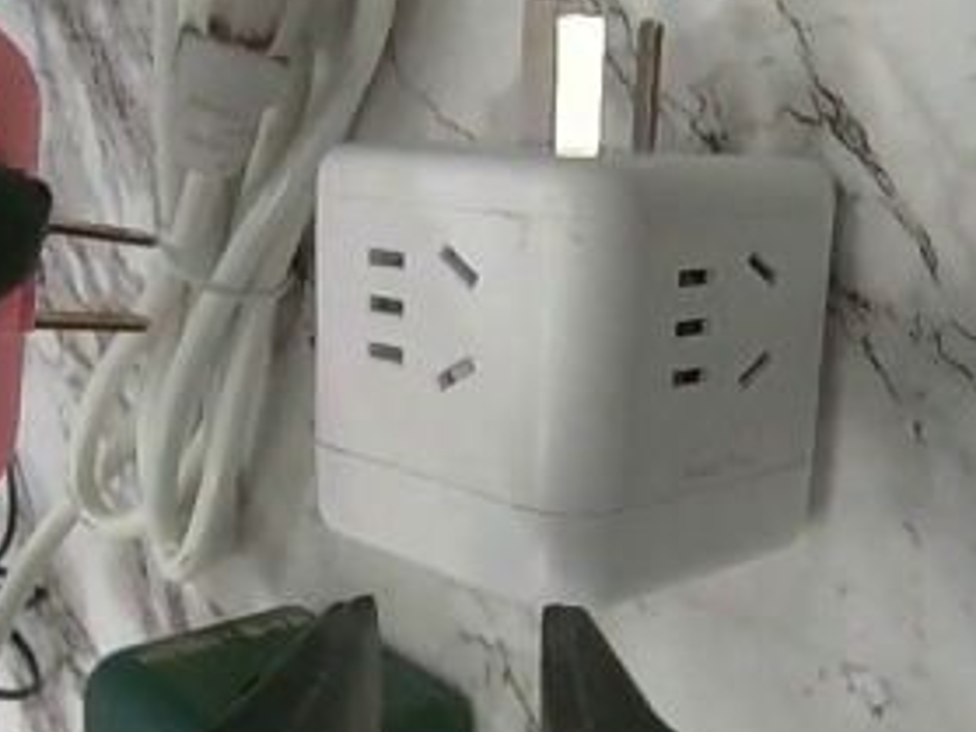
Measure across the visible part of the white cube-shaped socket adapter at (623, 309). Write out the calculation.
Physical span ≈ 7.1 cm
Opposite edges: (320, 309), (823, 309)
Span in pixels = 823 − 320 = 503 px
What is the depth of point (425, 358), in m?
0.181
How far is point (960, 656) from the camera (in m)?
0.195
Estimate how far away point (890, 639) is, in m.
0.203
